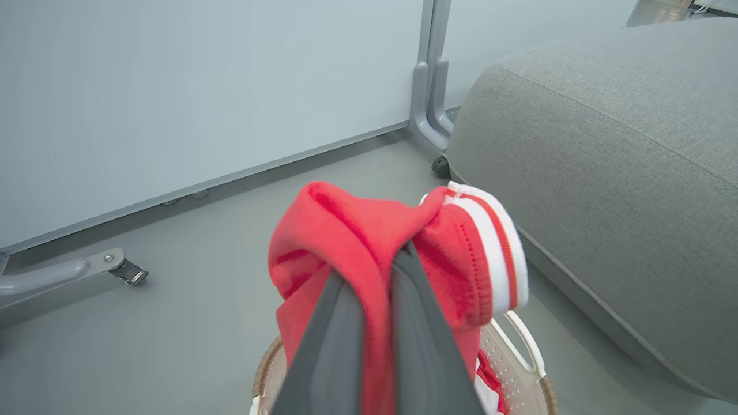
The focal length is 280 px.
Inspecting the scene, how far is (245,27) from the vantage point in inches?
18.70

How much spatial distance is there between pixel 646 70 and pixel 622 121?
121 millimetres

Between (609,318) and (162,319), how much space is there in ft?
2.360

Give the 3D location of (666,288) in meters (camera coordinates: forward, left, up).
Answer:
(0.305, -0.343, -0.104)

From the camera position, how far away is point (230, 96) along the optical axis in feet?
1.749

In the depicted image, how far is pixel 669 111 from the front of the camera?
0.314 metres

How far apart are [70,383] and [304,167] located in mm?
608

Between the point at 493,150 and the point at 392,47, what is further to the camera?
the point at 392,47

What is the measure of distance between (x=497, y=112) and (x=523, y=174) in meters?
0.108

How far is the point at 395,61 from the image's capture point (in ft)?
2.177

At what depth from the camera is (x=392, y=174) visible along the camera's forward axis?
75.5cm

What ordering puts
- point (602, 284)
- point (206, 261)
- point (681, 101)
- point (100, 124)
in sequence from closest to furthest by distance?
point (681, 101) → point (602, 284) → point (100, 124) → point (206, 261)

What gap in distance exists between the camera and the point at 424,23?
0.641m

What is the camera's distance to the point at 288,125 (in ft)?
2.066

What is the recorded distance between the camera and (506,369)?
0.345 metres

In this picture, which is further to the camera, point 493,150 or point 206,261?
point 206,261

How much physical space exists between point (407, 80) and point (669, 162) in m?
0.547

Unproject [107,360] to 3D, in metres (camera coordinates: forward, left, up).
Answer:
(0.436, 0.432, -0.269)

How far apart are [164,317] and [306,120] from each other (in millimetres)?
477

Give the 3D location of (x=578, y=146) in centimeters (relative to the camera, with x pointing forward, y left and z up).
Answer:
(36.0, -27.3, 6.8)

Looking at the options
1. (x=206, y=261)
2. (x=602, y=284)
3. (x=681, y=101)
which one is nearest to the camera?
(x=681, y=101)

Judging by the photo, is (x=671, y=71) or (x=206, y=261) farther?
(x=206, y=261)

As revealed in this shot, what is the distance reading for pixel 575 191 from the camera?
1.214 feet
